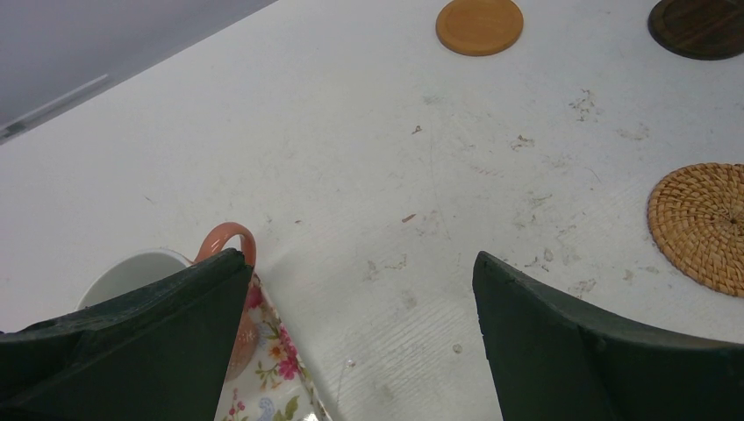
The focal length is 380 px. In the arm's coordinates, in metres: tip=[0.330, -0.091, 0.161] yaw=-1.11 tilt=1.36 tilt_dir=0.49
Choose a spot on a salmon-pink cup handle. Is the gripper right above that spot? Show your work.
Salmon-pink cup handle: at (225, 230)
Spot straight below the gripper: (394, 330)
Error right in the picture ≈ -0.102 m
Error up in the picture ≈ 0.052 m
Picture right, in the arm's axes = (cos(yaw), sin(yaw)) = (cos(-1.11), sin(-1.11)) = (0.445, -0.896)
Picture up, in the arm's axes = (-sin(yaw), cos(yaw)) = (0.896, 0.445)
Move = error right × picture right + error up × picture up = -0.102 × (0.445, -0.896) + 0.052 × (0.896, 0.445) = (0.001, 0.115) m
New position = tip + move = (0.330, -0.091) + (0.001, 0.115) = (0.331, 0.024) m
Distance to move = √(0.001² + 0.115²) = 0.115 m
Lined up (within 0.02 m)? 0.115 ≥ 0.02, so no
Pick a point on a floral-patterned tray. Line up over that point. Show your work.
Floral-patterned tray: at (269, 395)
Spot straight below the gripper: (394, 330)
Error right in the picture ≈ -0.091 m
Error up in the picture ≈ -0.044 m
Picture right, in the arm's axes = (cos(yaw), sin(yaw)) = (cos(-1.11), sin(-1.11)) = (0.445, -0.896)
Picture up, in the arm's axes = (-sin(yaw), cos(yaw)) = (0.896, 0.445)
Move = error right × picture right + error up × picture up = -0.091 × (0.445, -0.896) + (-0.044) × (0.896, 0.445) = (-0.080, 0.062) m
New position = tip + move = (0.330, -0.091) + (-0.080, 0.062) = (0.250, -0.029) m
Distance to move = √((-0.080)² + 0.062²) = 0.101 m
Lined up before moving (within 0.02 m)? 0.101 ≥ 0.02, so no
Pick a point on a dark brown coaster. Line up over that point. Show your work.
Dark brown coaster: at (696, 26)
Spot straight below the gripper: (394, 330)
Error right in the picture ≈ 0.291 m
Error up in the picture ≈ 0.269 m
Picture right, in the arm's axes = (cos(yaw), sin(yaw)) = (cos(-1.11), sin(-1.11)) = (0.445, -0.896)
Picture up, in the arm's axes = (-sin(yaw), cos(yaw)) = (0.896, 0.445)
Move = error right × picture right + error up × picture up = 0.291 × (0.445, -0.896) + 0.269 × (0.896, 0.445) = (0.371, -0.141) m
New position = tip + move = (0.330, -0.091) + (0.371, -0.141) = (0.701, -0.232) m
Distance to move = √(0.371² + (-0.141)²) = 0.397 m
Lined up before moving (within 0.02 m)? 0.397 ≥ 0.02, so no
